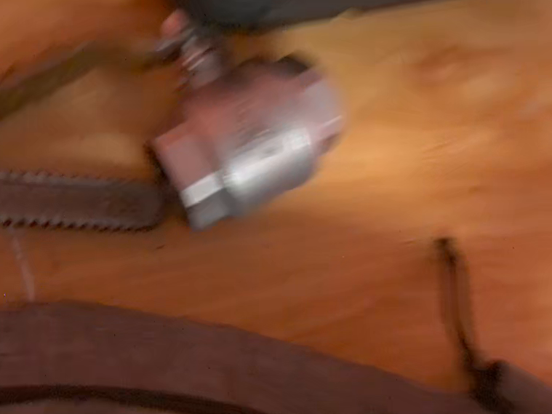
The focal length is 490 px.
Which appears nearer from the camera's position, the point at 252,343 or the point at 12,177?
the point at 12,177

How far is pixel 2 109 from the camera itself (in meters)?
0.164

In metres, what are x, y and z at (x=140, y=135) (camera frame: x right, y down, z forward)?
(-0.052, -0.025, 0.185)

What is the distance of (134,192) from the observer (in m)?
0.177

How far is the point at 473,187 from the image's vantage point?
0.249m

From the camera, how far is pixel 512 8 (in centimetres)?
26.7

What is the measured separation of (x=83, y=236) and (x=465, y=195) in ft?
0.584

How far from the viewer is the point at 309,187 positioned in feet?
0.698

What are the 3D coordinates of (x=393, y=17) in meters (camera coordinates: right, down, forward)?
(0.054, -0.082, 0.237)

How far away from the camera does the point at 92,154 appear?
0.583ft

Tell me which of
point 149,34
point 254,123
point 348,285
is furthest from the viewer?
point 348,285

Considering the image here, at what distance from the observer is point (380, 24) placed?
0.766 ft

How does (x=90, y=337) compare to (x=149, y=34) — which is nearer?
(x=90, y=337)

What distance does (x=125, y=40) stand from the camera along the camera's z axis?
172 millimetres

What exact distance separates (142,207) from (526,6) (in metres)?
0.225

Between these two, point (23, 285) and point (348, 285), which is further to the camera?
point (348, 285)

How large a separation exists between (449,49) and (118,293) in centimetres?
18.9

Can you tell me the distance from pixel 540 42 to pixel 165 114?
207 millimetres

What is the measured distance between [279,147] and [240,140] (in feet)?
0.044

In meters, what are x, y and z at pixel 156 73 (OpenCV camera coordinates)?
(-0.047, -0.048, 0.188)

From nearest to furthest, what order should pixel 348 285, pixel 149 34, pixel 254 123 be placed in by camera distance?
pixel 254 123
pixel 149 34
pixel 348 285

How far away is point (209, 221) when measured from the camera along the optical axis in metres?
0.163

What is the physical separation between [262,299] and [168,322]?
0.040 meters
